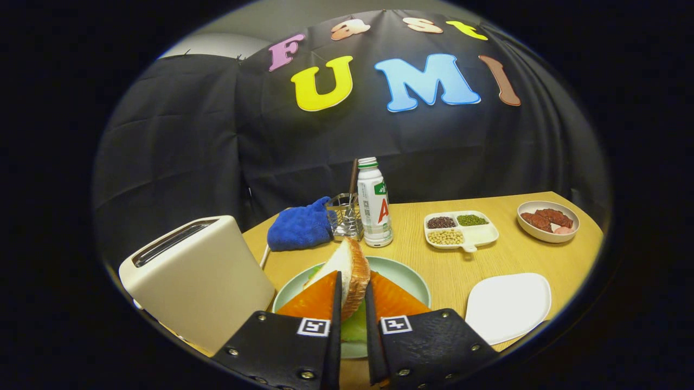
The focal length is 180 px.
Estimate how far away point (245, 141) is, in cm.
82.3
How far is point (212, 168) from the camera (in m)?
0.724
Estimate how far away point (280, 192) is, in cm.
84.6
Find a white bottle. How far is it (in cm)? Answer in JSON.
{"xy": [376, 202], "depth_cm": 33.9}
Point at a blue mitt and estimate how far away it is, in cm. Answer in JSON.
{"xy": [299, 226], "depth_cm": 39.9}
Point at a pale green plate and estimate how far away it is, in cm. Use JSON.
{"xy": [407, 275], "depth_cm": 22.2}
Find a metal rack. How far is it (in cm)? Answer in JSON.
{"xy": [343, 217], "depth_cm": 39.9}
